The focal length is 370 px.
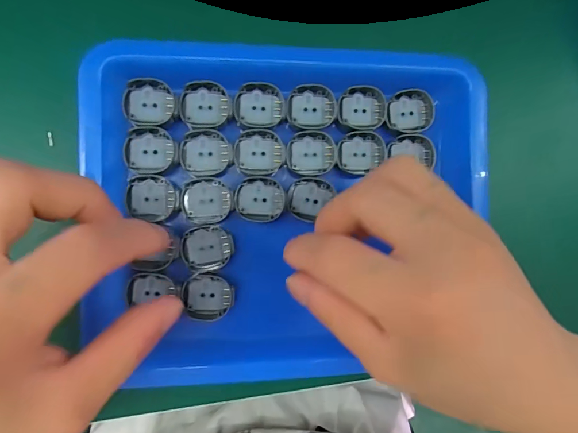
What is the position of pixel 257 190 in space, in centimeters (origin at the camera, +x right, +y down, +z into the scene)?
(-1.8, -1.5, 21.2)

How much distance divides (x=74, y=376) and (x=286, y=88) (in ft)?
0.556

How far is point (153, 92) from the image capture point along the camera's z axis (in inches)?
8.00

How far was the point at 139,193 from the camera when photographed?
0.203 meters

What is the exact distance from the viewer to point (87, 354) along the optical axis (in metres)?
0.140

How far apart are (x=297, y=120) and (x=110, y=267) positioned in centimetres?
12.9

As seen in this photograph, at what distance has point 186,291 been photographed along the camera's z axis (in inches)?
8.16

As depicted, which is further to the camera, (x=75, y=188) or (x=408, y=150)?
(x=408, y=150)

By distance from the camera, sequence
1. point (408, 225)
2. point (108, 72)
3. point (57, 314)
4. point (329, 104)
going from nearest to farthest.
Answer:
point (57, 314) → point (408, 225) → point (108, 72) → point (329, 104)

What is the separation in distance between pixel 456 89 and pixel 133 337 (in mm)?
211

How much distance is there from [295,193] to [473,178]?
102mm

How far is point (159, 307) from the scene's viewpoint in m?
0.164

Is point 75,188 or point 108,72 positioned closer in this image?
point 75,188

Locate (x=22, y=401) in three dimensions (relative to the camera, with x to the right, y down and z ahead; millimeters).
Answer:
(-86, 59, 119)

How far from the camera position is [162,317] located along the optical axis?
164 mm

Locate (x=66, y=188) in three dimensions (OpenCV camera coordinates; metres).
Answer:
(-0.085, -0.011, 0.142)

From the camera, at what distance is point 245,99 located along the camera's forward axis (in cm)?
21.0

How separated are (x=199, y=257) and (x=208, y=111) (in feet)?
0.270

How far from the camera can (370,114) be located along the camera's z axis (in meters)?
0.221

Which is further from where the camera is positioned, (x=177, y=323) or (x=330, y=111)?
(x=330, y=111)

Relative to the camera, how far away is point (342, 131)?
21.8cm

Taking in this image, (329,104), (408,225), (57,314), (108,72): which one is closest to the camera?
(57,314)
